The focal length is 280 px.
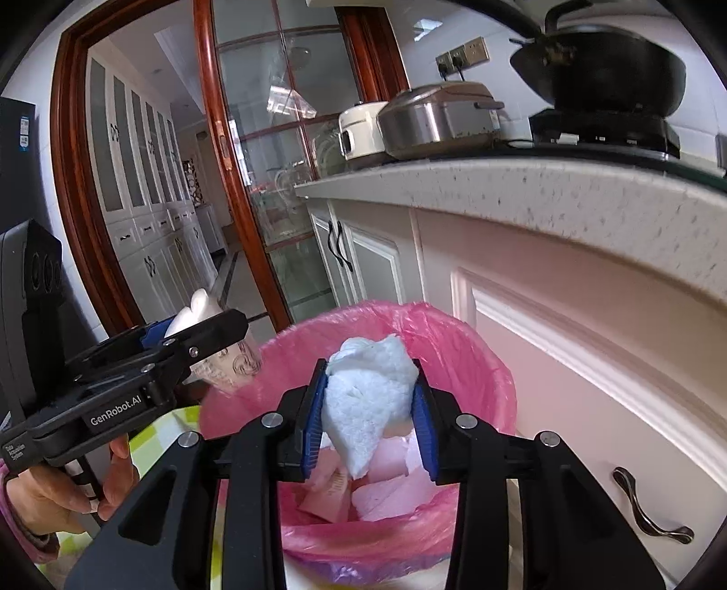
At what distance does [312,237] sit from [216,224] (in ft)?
13.56

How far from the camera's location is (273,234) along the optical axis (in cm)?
115.9

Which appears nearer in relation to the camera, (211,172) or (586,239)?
(586,239)

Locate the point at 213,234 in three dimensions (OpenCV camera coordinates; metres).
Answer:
(-2.629, -1.145, 4.262)

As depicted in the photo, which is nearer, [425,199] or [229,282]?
[425,199]

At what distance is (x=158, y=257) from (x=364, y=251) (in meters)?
1.79

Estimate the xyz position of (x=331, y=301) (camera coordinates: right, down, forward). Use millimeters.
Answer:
(-168, 3, 1394)

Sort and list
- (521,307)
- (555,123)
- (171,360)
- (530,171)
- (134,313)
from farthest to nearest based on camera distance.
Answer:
1. (134,313)
2. (555,123)
3. (521,307)
4. (530,171)
5. (171,360)

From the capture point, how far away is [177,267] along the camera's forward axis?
6.325 ft

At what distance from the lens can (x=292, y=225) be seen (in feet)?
3.90

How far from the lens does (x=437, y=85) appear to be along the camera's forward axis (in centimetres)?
51.2

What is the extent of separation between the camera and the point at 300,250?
4.069 ft

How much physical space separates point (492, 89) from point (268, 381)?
3.157ft

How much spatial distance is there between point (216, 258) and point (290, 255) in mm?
3520

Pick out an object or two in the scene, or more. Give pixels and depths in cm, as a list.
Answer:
- crumpled white tissue wad (367, 399): 10.5 cm
- pink plastic bag (459, 345): 21.9 cm

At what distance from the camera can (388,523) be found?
10.5 cm

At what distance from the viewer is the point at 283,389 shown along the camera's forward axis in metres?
0.28

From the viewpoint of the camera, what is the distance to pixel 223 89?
0.80m
